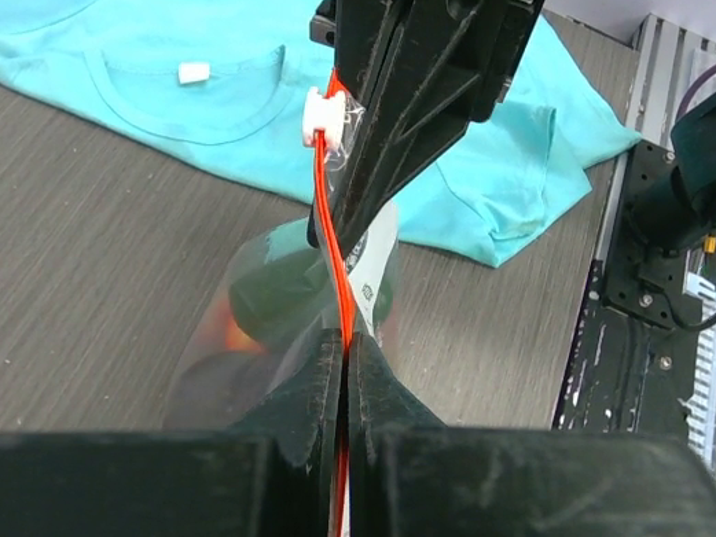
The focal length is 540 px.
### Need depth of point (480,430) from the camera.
about 35 millimeters

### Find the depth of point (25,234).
about 393 millimeters

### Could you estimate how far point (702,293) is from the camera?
about 498 millimeters

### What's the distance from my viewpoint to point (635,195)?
about 515 millimeters

